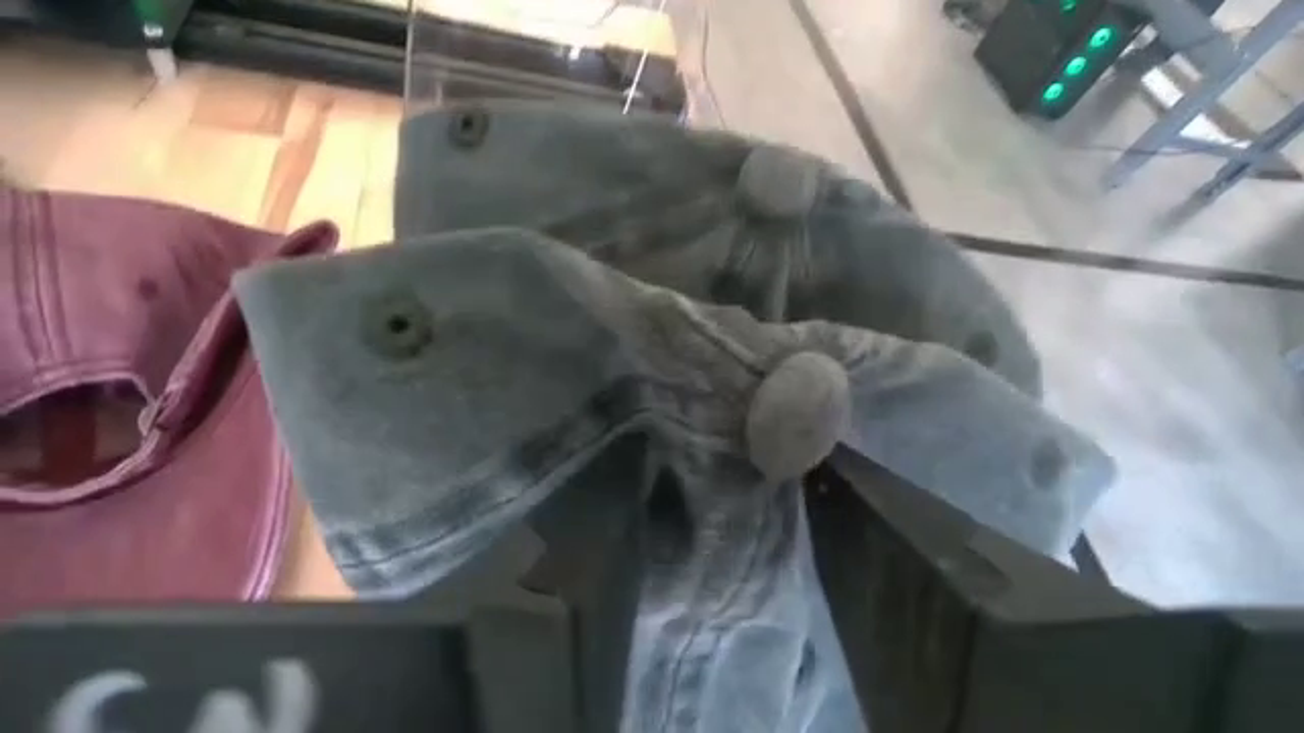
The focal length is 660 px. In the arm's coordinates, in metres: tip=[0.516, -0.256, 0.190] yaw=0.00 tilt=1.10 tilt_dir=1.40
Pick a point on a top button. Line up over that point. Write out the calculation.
Top button: pixel (795, 414)
Going straight down, the gripper lands at: (713, 478)
Gap right in the image: about 0.002 m
Gap up in the image: about -0.003 m
Image right, in the arm's axes = (cos(yaw), sin(yaw)) = (cos(0.00), sin(0.00)) = (1.000, 0.000)
Image up, in the arm's axes = (-sin(yaw), cos(yaw)) = (0.000, 1.000)
Move = gap right * image right + gap up * image up = 0.002 * (1.000, 0.000) + (-0.003) * (0.000, 1.000) = (0.002, -0.003) m
Target = tip + move = (0.516, -0.256) + (0.002, -0.003) = (0.518, -0.259) m
Length of the move = sqrt(0.002^2 + (-0.003)^2) = 0.004 m
Lined up to begin with (within 0.02 m)? 0.004 < 0.02, so yes
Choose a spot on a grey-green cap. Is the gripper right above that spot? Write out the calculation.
Grey-green cap: pixel (612, 349)
Going straight down, the gripper lands at: (713, 478)
Gap right in the image: about -0.023 m
Gap up in the image: about 0.007 m
Image right, in the arm's axes = (cos(yaw), sin(yaw)) = (cos(0.00), sin(0.00)) = (1.000, 0.000)
Image up, in the arm's axes = (-sin(yaw), cos(yaw)) = (0.000, 1.000)
Move = gap right * image right + gap up * image up = -0.023 * (1.000, 0.000) + 0.007 * (0.000, 1.000) = (-0.023, 0.007) m
Target = tip + move = (0.516, -0.256) + (-0.023, 0.007) = (0.493, -0.249) m
Length of the move = sqrt((-0.023)^2 + 0.007^2) = 0.024 m
Lined up (within 0.02 m)? 0.024 >= 0.02, so no
